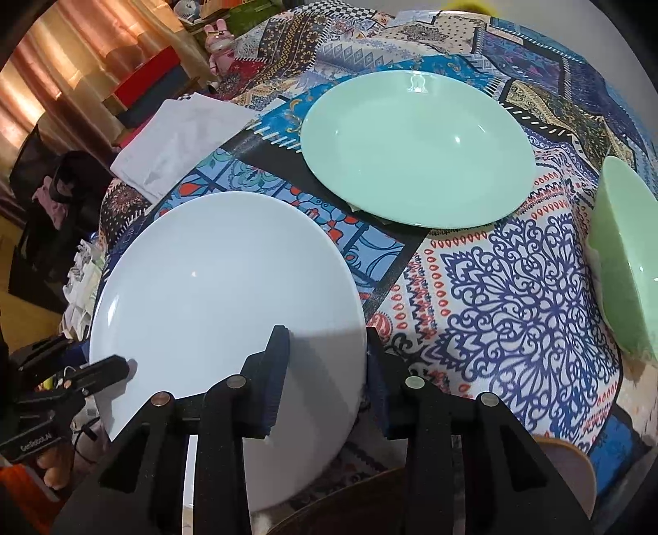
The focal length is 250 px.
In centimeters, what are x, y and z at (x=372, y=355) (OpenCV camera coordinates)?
(1.9, 3.1, 9.2)

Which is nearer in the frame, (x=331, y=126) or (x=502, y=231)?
(x=502, y=231)

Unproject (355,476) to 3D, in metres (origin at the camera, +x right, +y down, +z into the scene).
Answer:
(0.016, 0.095, 0.091)

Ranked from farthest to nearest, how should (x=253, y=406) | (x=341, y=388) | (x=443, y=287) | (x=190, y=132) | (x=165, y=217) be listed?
(x=190, y=132)
(x=165, y=217)
(x=443, y=287)
(x=341, y=388)
(x=253, y=406)

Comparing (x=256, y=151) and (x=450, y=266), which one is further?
(x=256, y=151)

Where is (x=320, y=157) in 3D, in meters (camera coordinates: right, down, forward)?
(-0.001, -0.081, 0.166)

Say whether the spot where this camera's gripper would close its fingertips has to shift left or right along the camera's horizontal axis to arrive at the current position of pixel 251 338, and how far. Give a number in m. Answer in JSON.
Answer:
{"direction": "left", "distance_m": 0.038}

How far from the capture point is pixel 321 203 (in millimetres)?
160

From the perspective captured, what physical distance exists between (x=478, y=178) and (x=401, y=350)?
0.410 ft

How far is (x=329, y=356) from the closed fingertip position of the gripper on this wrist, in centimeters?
2.3

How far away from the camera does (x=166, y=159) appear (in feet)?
1.46

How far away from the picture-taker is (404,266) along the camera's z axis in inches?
5.25

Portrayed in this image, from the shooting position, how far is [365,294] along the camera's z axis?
132mm

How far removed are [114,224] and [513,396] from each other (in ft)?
2.01

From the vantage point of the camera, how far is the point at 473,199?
131 mm

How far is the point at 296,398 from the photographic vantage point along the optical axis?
0.344 feet

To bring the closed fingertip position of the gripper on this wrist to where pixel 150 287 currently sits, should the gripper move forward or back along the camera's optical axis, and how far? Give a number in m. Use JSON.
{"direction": "forward", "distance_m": 0.021}

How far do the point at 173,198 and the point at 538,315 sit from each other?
27.5cm

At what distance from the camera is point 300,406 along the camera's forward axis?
4.01 inches

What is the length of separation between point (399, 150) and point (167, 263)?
0.18 metres

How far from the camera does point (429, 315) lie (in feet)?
0.39

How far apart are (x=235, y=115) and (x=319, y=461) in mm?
519

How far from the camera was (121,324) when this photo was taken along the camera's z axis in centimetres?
14.3

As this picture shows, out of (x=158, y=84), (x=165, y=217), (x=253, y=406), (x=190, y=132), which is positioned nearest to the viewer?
(x=253, y=406)

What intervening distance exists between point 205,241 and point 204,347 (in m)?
0.07

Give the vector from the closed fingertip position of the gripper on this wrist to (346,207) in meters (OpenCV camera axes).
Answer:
(0.015, -0.078, 0.026)
